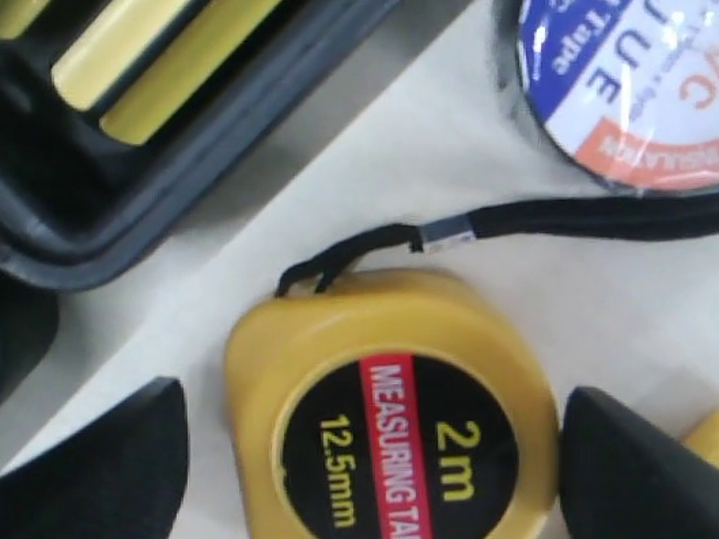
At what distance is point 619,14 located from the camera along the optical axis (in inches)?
3.94

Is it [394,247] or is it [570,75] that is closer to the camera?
[570,75]

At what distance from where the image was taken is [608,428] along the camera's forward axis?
3.97 inches

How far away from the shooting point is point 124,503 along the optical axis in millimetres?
93

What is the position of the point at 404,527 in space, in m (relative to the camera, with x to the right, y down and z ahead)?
(0.008, 0.045, 0.118)

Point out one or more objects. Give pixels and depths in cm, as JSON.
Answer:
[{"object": "tape roll", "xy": [655, 73], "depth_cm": 10.2}, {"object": "yellow tape measure", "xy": [392, 441], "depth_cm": 11.5}]

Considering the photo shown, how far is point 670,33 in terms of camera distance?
0.101 meters

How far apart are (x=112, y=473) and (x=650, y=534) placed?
7.1 centimetres

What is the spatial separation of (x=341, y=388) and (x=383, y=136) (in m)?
0.046

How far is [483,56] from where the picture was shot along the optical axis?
117mm

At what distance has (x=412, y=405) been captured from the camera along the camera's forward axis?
0.371ft

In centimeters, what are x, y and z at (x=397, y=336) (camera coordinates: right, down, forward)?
(0.6, 1.1, 11.2)

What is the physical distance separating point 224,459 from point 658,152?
0.099 metres

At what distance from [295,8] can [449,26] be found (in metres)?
0.029

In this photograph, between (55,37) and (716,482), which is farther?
(55,37)

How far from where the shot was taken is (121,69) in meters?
0.100

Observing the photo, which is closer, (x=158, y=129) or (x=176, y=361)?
(x=158, y=129)

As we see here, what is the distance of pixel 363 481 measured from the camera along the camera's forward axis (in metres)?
0.116
